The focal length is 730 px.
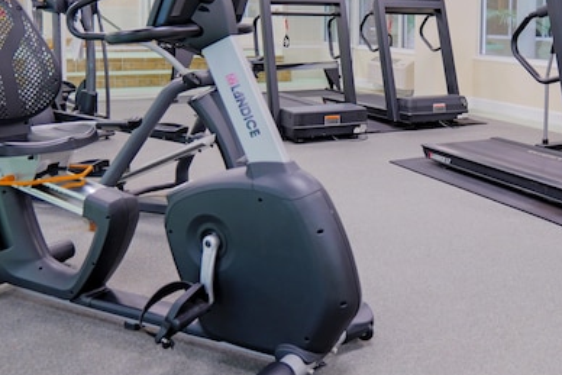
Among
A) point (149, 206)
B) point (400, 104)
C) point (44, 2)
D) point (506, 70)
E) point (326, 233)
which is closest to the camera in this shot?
point (326, 233)

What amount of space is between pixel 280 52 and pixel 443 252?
977 cm

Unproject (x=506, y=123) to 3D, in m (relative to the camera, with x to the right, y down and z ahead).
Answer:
(2.41, -0.68, 7.61)

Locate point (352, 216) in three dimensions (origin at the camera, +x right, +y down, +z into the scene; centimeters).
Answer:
(41, 17, 418)

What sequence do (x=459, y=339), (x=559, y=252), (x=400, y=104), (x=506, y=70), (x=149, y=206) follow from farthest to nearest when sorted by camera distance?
(x=506, y=70) → (x=400, y=104) → (x=149, y=206) → (x=559, y=252) → (x=459, y=339)

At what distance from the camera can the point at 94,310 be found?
2813 mm

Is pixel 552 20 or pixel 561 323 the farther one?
pixel 552 20

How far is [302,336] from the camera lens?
2166 mm

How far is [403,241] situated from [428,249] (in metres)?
0.18

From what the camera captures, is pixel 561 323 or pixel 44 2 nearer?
pixel 561 323

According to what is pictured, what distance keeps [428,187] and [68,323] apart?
2.80 meters

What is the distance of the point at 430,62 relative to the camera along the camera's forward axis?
30.4 feet

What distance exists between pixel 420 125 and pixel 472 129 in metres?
0.53

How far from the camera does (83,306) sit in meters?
2.76

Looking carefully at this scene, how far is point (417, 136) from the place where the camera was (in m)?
6.82

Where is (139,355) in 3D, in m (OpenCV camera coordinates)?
(-0.46, 0.55, 2.47)

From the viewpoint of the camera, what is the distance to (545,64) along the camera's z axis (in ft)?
26.4

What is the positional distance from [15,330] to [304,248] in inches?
47.1

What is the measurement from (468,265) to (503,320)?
62 centimetres

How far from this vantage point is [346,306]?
2.11m

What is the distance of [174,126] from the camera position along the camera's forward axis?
4755 mm

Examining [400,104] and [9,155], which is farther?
[400,104]

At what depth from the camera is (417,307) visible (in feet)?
9.34
